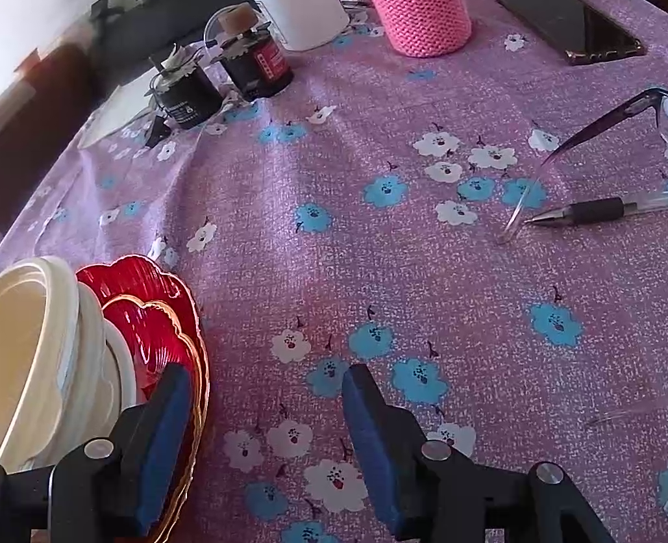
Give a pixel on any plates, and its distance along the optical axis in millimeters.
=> (147, 301), 172 mm
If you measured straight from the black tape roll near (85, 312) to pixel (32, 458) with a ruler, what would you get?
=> I'd need a view that shows the black tape roll, and this one doesn't.
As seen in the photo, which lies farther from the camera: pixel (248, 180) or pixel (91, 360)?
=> Pixel (248, 180), by depth.
